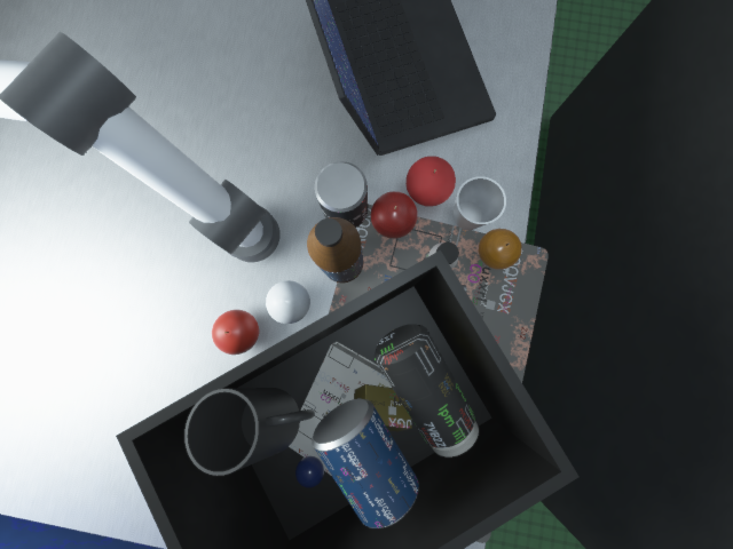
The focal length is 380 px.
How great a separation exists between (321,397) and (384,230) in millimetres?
262

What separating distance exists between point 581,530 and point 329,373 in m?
0.771

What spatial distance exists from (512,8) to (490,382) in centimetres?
65.8

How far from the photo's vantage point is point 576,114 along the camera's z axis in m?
1.275

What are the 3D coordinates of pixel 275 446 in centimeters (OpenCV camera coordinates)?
(-9.9, 18.7, 41.2)

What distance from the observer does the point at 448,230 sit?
0.629 m

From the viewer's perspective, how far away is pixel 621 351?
837 millimetres

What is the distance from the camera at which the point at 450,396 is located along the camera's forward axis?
425 millimetres

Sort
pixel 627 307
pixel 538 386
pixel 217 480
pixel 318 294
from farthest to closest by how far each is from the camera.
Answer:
pixel 538 386 > pixel 627 307 > pixel 318 294 > pixel 217 480

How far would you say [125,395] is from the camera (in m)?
0.602

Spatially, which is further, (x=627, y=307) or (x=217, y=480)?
(x=627, y=307)

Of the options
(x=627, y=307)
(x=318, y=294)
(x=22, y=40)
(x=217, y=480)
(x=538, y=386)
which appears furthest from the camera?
(x=538, y=386)

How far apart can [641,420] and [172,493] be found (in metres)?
0.818

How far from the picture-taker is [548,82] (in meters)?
1.528

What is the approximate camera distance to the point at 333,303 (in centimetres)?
61.5

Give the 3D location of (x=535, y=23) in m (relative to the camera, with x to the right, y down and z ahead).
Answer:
(0.301, -0.448, 0.677)

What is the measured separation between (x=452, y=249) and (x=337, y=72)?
0.268 metres

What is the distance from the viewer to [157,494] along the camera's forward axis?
0.374 m

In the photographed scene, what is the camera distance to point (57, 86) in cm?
31.4

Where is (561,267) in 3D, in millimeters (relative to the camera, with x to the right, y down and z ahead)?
(609, -23, 1186)

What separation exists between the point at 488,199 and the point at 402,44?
318 millimetres

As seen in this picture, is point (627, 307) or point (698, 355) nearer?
point (698, 355)

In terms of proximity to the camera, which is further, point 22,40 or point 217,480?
point 22,40
